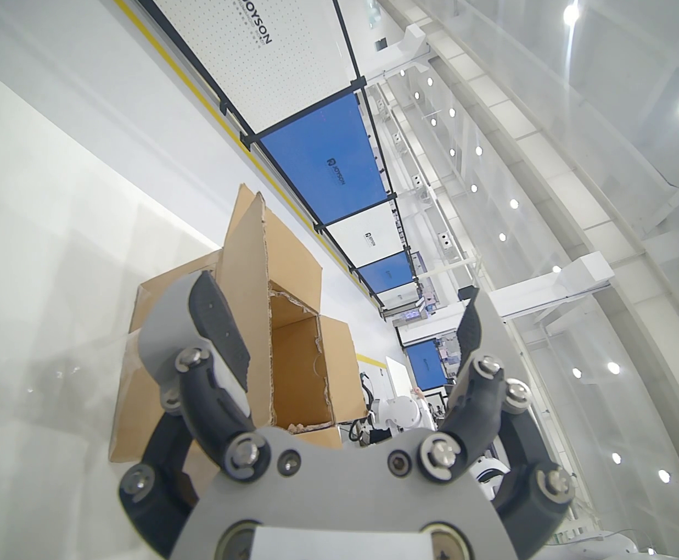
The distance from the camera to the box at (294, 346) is 0.62 meters.
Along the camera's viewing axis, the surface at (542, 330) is 6.07 meters out.
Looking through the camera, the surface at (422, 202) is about 7.33 meters away.
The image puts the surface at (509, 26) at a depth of 4.84 meters.
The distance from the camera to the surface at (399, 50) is 6.70 meters.
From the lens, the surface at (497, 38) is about 5.24 meters away.
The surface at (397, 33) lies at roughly 7.10 meters from the camera.
